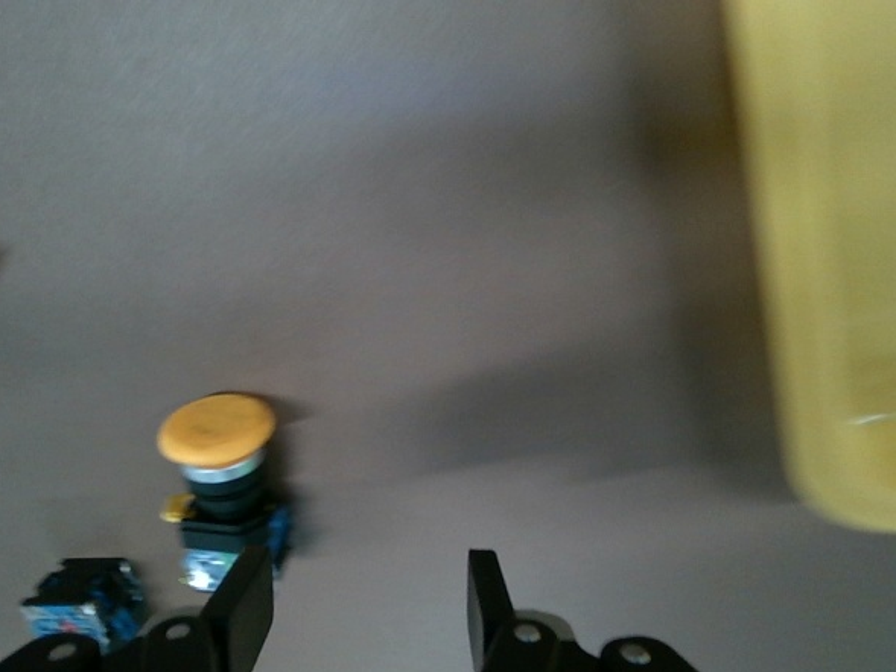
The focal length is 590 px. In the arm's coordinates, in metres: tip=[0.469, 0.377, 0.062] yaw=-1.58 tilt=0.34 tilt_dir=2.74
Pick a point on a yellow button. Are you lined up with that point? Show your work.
Yellow button: pixel (215, 432)
Where the gripper would land: (406, 449)
Offset right in the image ≈ -0.063 m
Offset up in the image ≈ 0.019 m
Image right, in the arm's axes = (cos(yaw), sin(yaw)) = (cos(-1.58), sin(-1.58)) = (-0.009, -1.000)
Image up, in the arm's axes = (-sin(yaw), cos(yaw)) = (1.000, -0.009)
Move = offset right × image right + offset up × image up = -0.063 × (-0.009, -1.000) + 0.019 × (1.000, -0.009) = (0.020, 0.063) m
Target = tip + move = (0.469, 0.377) + (0.020, 0.063) = (0.489, 0.440) m
Length of the move = √(0.020² + 0.063²) = 0.066 m
Lined up (within 0.02 m)? 0.066 ≥ 0.02, so no
